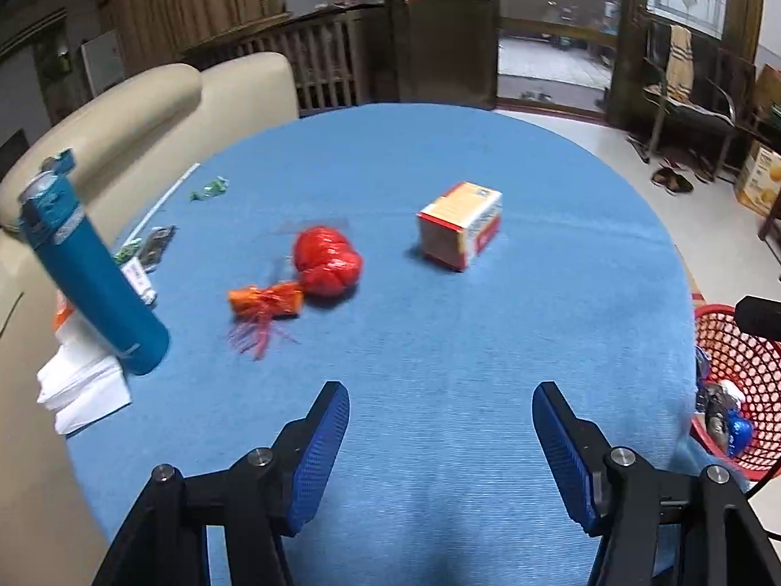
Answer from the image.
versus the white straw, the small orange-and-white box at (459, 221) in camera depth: closer
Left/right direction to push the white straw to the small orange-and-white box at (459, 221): right.
